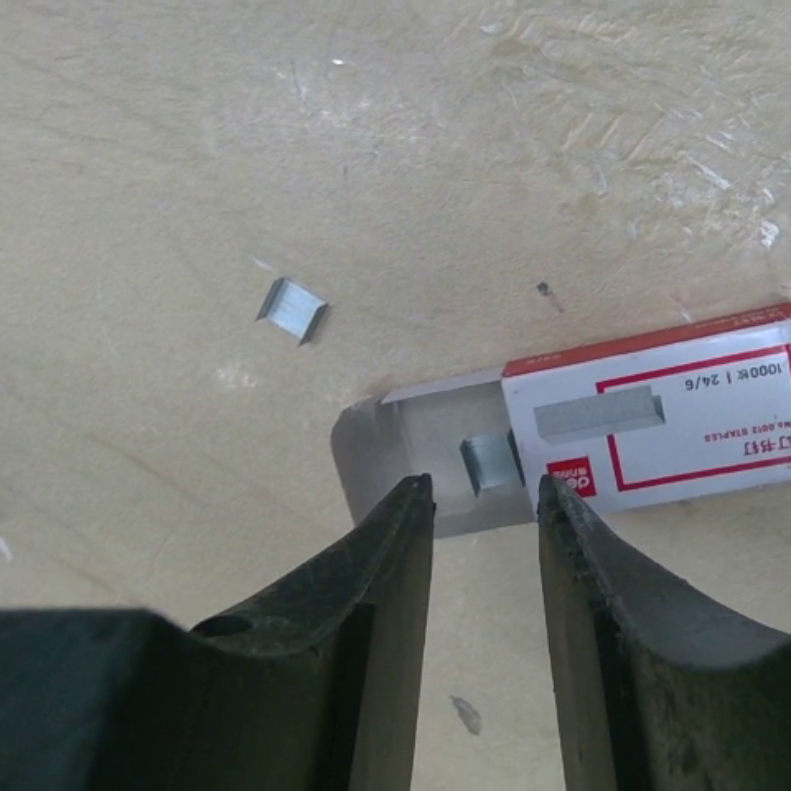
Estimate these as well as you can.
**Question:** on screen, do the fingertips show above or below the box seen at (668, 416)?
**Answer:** below

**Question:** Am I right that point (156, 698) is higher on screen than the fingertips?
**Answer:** no

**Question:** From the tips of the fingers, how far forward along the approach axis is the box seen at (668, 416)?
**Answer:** 24 mm

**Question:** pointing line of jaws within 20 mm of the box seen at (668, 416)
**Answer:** no

